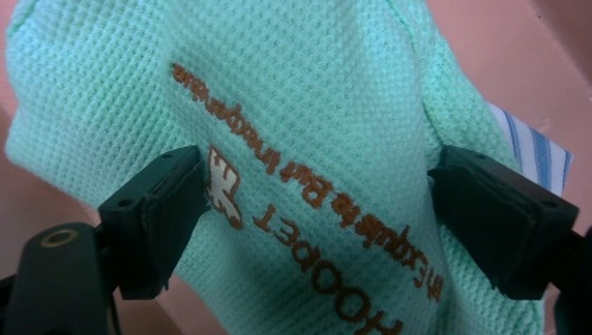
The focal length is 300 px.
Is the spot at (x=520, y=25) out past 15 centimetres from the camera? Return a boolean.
false
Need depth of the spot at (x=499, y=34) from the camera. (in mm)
108 millimetres
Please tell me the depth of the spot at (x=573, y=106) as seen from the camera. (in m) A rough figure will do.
0.11 metres
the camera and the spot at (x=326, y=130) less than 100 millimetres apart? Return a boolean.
true
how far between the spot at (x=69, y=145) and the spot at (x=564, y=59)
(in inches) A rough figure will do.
7 inches
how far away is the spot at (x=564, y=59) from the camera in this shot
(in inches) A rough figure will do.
4 inches
